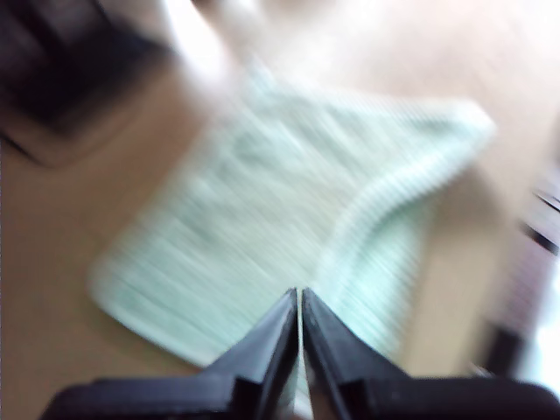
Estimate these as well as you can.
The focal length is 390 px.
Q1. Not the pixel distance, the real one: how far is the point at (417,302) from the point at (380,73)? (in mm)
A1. 270 millimeters

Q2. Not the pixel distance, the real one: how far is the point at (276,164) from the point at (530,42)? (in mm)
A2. 316 millimeters

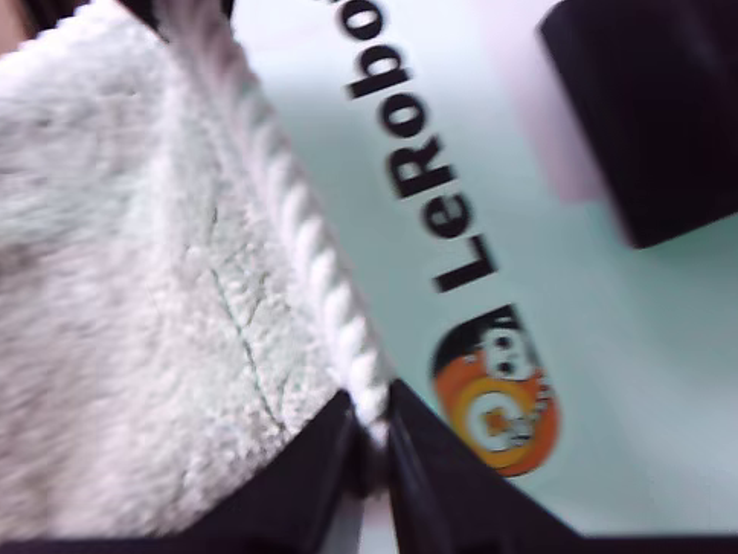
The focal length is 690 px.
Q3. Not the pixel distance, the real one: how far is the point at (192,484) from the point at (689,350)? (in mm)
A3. 158 millimeters

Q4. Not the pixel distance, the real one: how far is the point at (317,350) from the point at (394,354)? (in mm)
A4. 42 millimeters

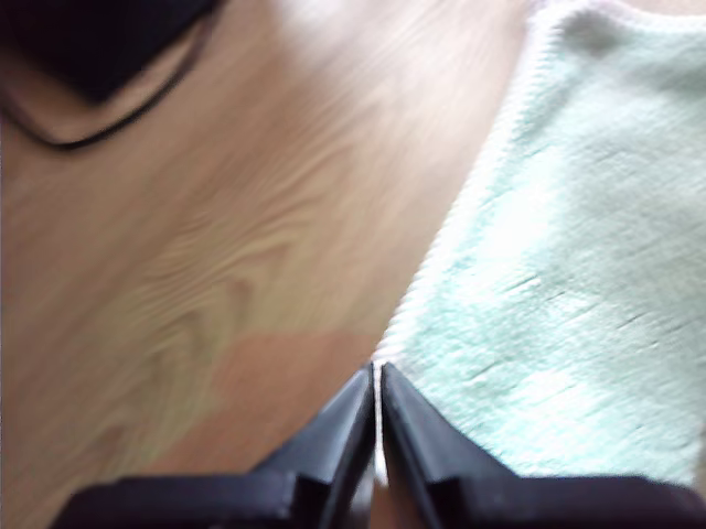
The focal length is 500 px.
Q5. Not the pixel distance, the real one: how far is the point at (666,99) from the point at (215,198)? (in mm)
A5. 263 millimeters

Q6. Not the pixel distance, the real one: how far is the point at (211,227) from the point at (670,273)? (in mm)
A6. 233 millimeters

